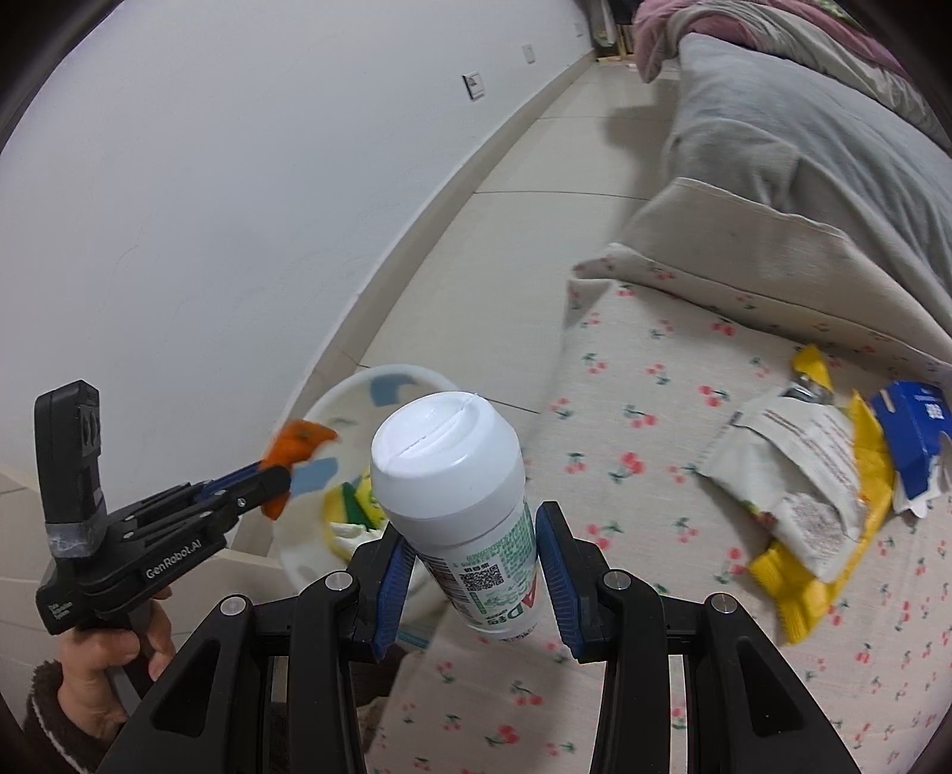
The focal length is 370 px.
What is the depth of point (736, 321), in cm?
18.0
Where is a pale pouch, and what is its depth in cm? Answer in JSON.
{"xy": [781, 455], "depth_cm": 12.8}
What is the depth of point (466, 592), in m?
0.10
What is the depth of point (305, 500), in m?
0.29
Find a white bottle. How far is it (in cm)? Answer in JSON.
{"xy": [447, 474], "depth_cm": 7.9}
